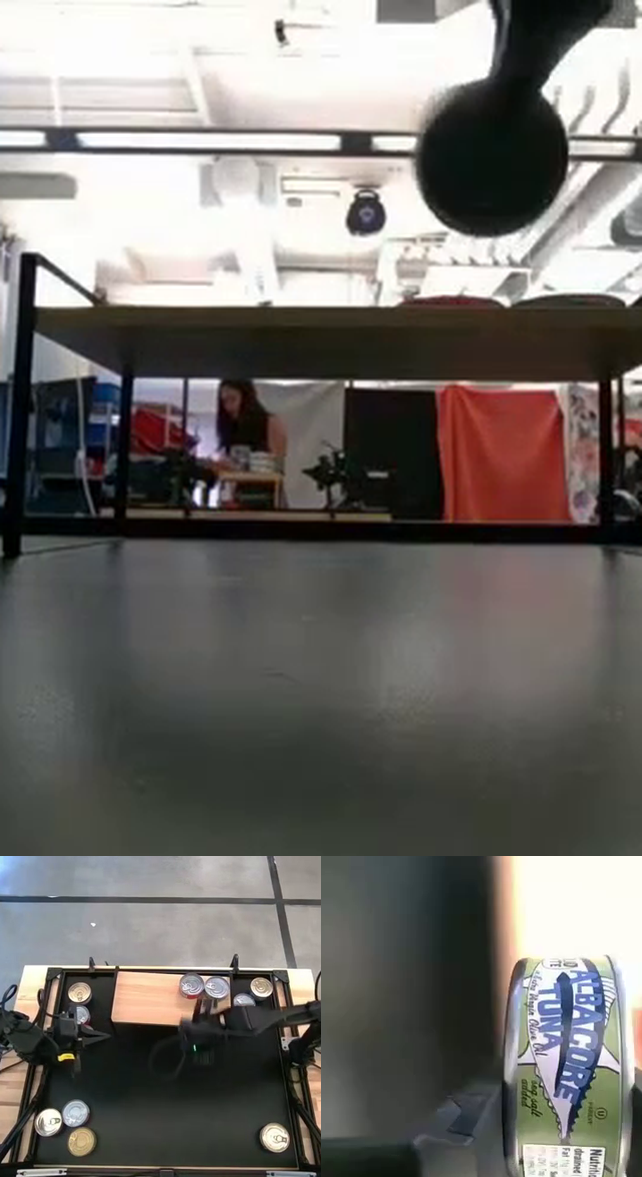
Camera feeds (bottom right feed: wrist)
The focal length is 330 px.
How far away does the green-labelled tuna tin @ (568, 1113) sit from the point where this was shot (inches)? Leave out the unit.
3.0
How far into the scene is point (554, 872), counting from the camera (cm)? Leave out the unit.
21.9
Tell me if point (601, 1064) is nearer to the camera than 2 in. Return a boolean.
false
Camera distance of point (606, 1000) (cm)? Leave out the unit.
8.1
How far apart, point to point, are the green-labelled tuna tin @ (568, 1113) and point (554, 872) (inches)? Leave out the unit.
7.5
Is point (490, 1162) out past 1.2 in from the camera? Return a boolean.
true
